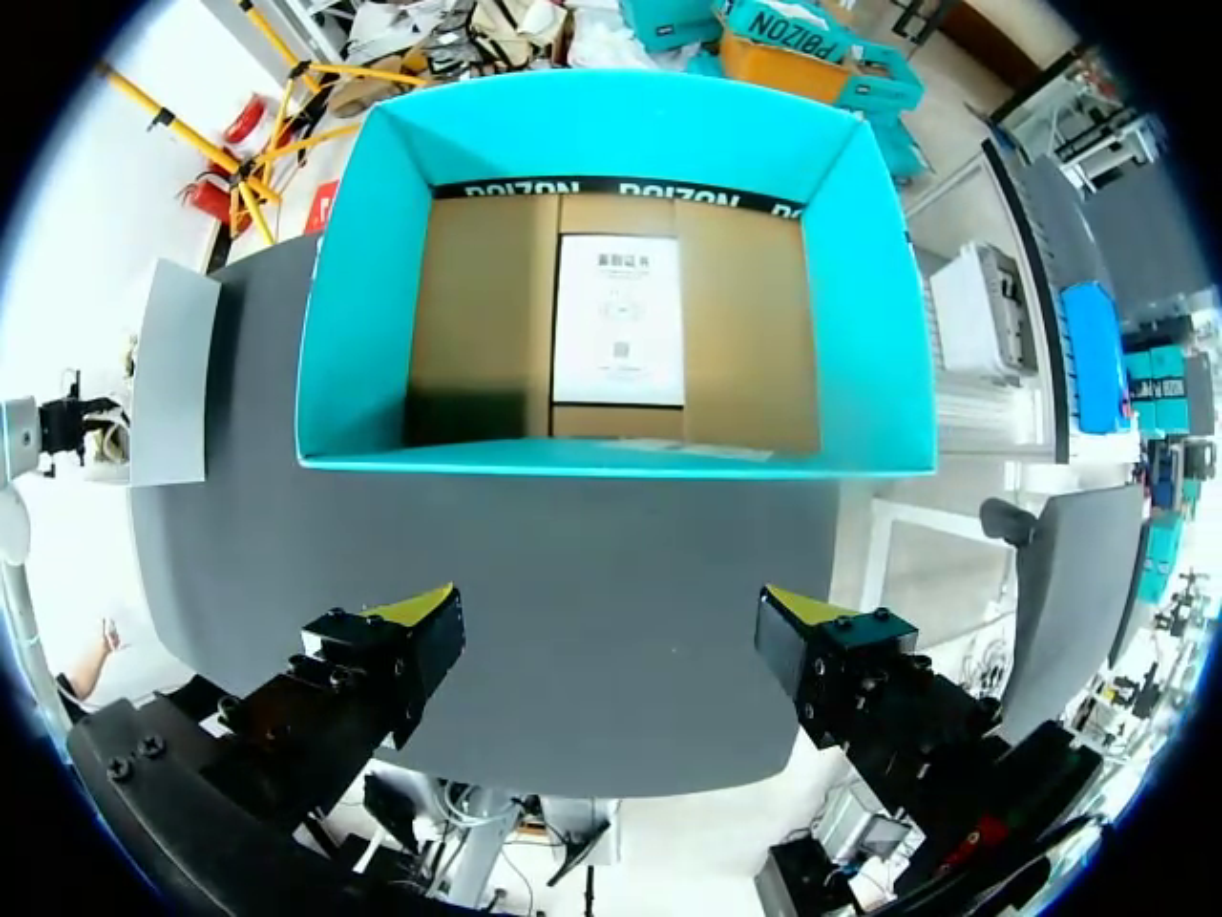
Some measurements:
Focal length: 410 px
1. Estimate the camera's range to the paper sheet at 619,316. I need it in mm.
Roughly 347 mm.
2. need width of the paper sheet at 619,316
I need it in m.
Roughly 0.111 m.
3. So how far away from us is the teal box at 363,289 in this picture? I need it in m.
Roughly 0.245 m.
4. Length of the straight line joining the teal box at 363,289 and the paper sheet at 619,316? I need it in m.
Roughly 0.220 m.
